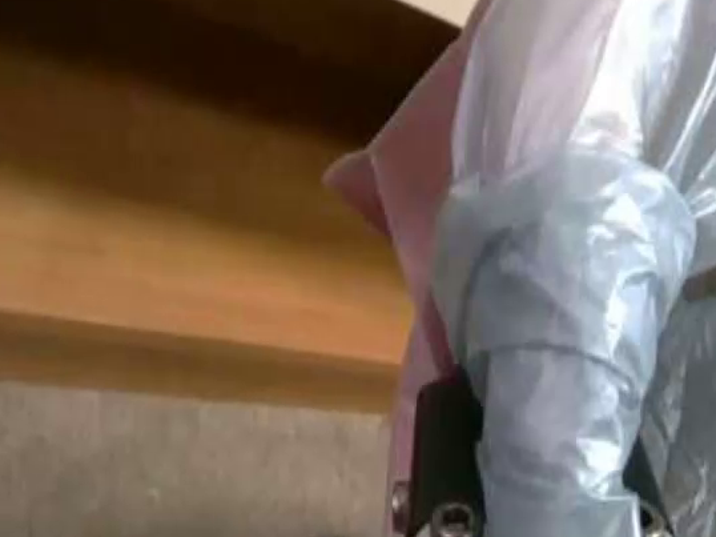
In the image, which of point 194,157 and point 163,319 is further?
point 194,157

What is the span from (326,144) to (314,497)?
0.253m

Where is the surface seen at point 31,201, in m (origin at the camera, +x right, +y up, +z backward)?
(-0.212, 0.031, -0.468)

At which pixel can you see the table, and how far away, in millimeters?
(144, 261), 477 millimeters

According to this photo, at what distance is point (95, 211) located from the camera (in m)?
0.484

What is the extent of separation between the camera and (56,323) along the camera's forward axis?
1.416 ft

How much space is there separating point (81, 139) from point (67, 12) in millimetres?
117

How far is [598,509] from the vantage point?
88 mm

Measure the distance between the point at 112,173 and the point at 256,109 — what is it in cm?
15.0

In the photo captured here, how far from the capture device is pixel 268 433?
20.29 inches

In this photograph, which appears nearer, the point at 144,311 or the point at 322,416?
the point at 144,311

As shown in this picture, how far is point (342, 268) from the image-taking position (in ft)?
1.800

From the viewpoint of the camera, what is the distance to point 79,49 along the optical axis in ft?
1.866

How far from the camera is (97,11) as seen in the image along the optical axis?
60.4cm

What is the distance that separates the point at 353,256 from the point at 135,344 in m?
0.181

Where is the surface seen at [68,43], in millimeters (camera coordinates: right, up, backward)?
(-225, 131, -567)

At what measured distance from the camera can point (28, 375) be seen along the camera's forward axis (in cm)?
46.4
